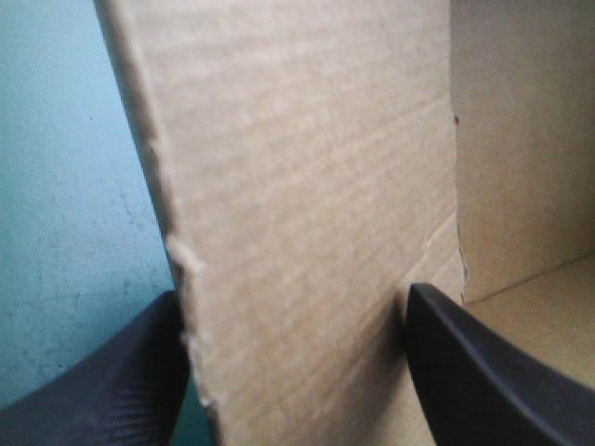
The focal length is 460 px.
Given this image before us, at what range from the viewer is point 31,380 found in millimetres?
291

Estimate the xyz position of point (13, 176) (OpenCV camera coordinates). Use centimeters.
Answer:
(-20.5, -1.8, 34.1)

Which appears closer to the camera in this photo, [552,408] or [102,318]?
[552,408]

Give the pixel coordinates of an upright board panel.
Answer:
(297, 139)

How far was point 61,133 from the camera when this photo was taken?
0.37m

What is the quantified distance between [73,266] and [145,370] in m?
0.28

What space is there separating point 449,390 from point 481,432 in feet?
0.05

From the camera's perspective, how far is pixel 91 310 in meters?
0.32

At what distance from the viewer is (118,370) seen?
7.9 cm

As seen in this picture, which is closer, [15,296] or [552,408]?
[552,408]

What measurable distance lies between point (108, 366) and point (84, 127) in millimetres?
341

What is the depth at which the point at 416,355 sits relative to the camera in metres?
0.11

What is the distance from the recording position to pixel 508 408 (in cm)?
6.8

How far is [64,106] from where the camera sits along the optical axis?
38.0 centimetres

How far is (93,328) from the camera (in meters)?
0.32

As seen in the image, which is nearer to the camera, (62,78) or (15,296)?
(15,296)

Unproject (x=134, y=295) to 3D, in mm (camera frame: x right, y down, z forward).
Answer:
(-116, 69, 338)

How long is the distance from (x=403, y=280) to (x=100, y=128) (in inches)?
13.01
